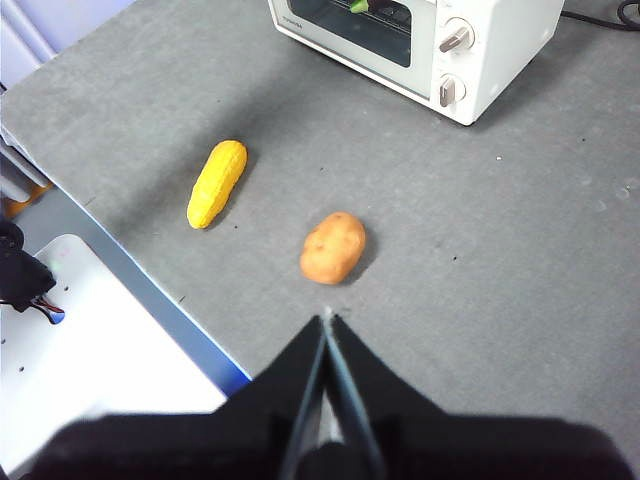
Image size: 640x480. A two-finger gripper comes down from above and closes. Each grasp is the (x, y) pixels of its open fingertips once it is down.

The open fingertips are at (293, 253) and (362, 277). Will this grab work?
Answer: Yes

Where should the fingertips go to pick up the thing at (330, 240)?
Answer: [[303, 240], [367, 264]]

